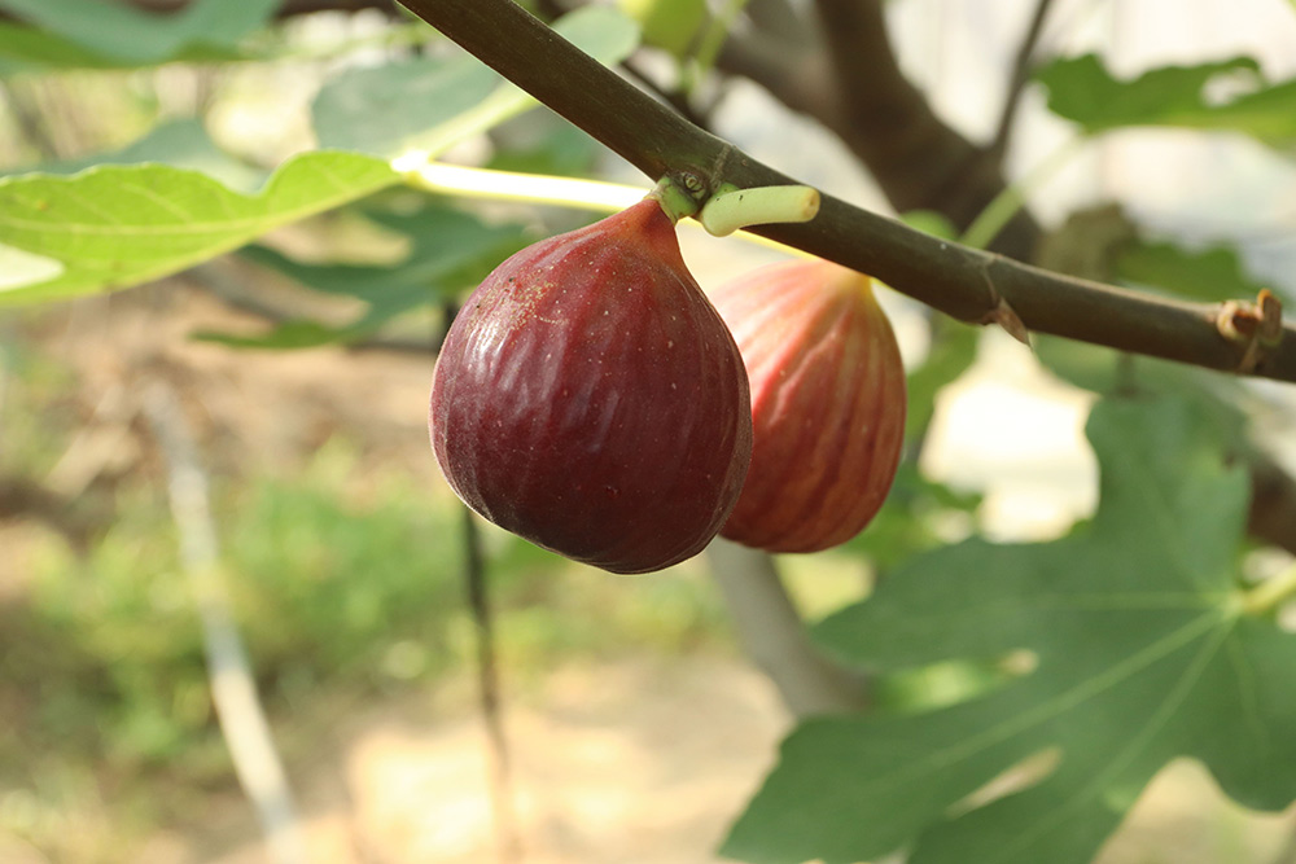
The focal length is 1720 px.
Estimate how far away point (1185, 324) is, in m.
0.33
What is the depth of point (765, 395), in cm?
32.2
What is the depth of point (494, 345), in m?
0.27
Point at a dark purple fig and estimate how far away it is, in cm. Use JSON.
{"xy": [595, 398], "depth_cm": 27.0}
